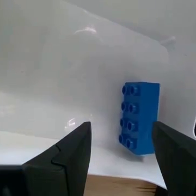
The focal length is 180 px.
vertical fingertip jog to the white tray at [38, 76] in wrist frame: up: 0.7 inches
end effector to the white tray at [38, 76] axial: 2.4 inches
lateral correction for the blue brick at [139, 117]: right: 0.8 inches
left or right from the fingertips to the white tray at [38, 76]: left
